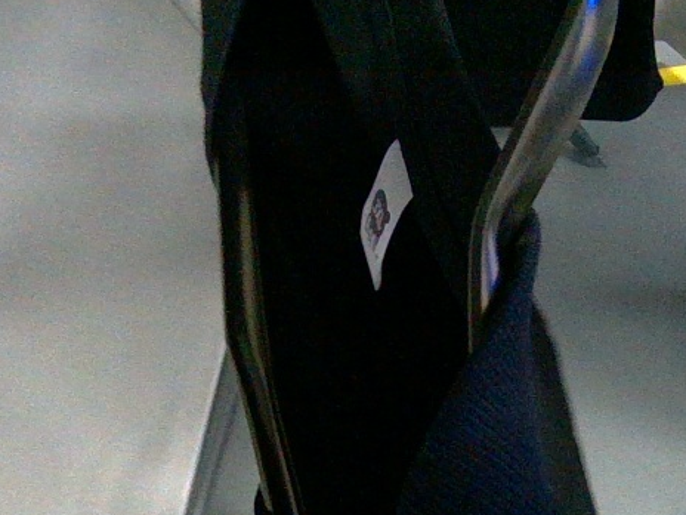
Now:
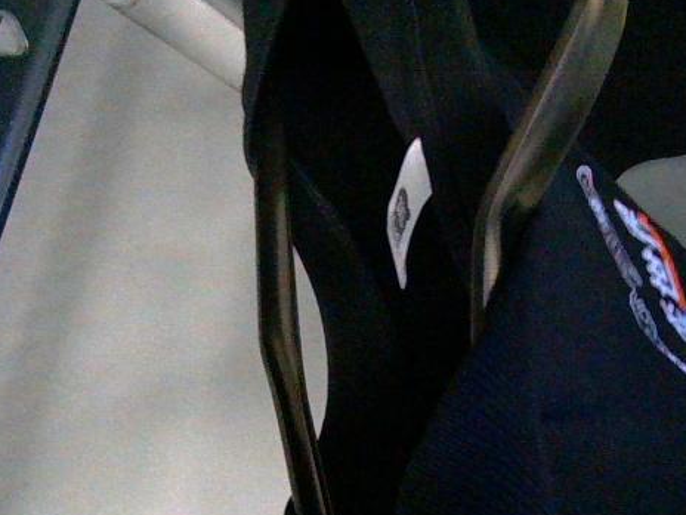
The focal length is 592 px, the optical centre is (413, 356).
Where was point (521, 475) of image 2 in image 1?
on the gripper
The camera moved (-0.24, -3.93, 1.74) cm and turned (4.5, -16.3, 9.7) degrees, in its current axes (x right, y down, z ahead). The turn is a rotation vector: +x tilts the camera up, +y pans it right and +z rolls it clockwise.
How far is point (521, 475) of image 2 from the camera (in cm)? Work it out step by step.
Match in image 1: it moves with the camera, so can't triangulate
Depth ≈ 6.5 cm
